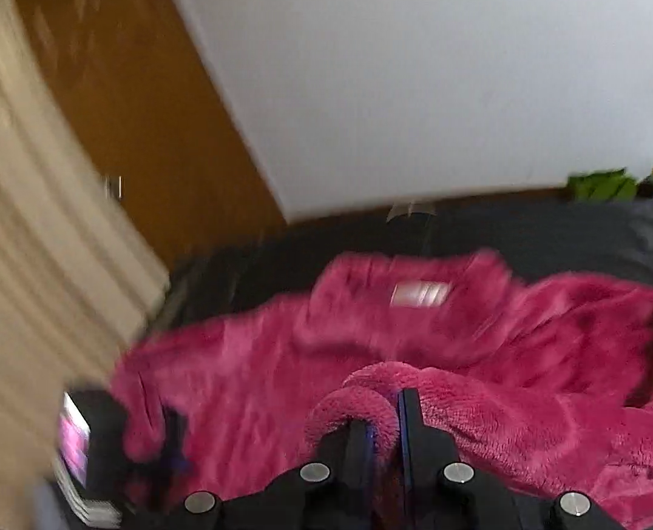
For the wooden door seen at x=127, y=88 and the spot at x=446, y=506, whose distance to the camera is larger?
I think the wooden door seen at x=127, y=88.

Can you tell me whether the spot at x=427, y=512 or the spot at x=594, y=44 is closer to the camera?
The spot at x=427, y=512, it seems.

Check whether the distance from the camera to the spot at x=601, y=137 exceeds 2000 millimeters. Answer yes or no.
No

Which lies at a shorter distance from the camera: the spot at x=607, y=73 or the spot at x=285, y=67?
Closer: the spot at x=607, y=73

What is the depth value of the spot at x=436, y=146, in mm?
Approximately 1634 millimeters.

